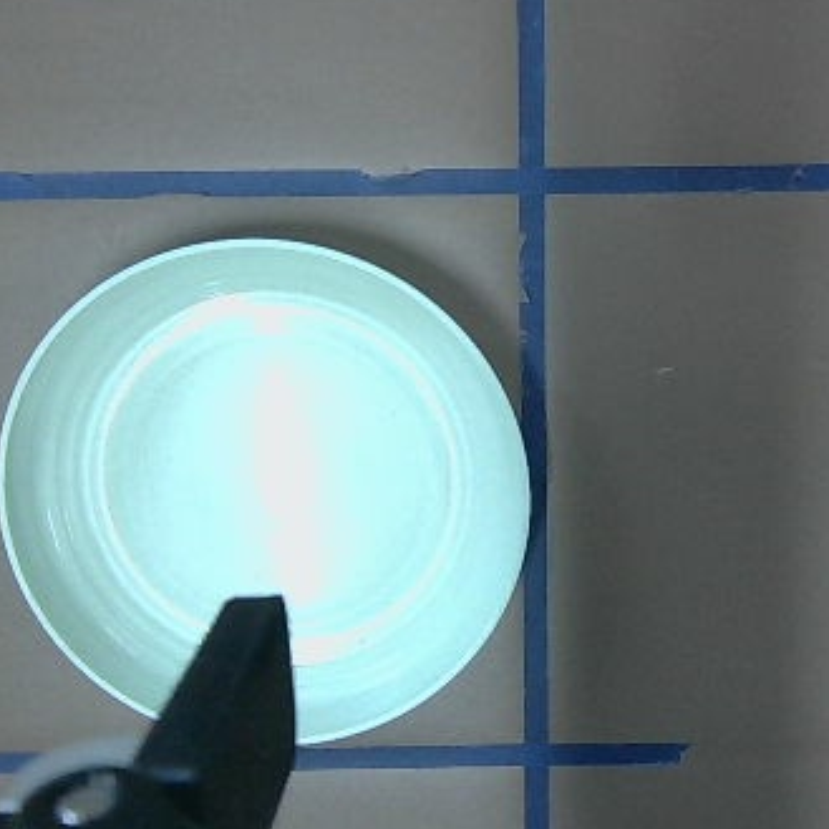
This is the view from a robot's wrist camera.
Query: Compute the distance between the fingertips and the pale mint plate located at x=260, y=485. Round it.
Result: Around 32 cm.
